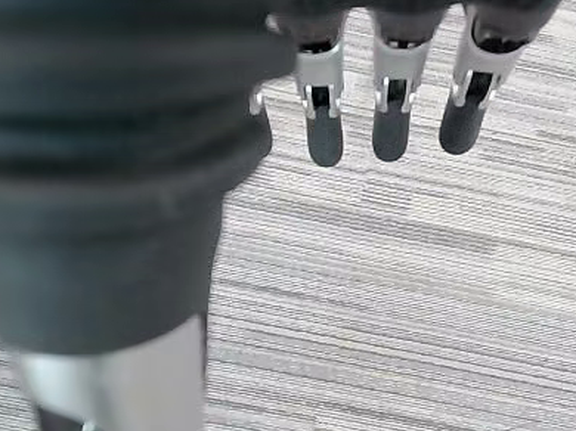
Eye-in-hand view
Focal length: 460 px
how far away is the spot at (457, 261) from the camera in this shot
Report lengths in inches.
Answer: 22.3 inches
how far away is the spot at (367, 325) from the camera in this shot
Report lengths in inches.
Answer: 20.6 inches
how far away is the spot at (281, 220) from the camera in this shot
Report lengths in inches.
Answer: 23.0 inches
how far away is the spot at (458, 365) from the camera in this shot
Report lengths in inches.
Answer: 19.9 inches
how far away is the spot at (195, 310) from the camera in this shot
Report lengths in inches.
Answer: 2.6 inches
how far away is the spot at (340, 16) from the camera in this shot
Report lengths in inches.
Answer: 5.2 inches
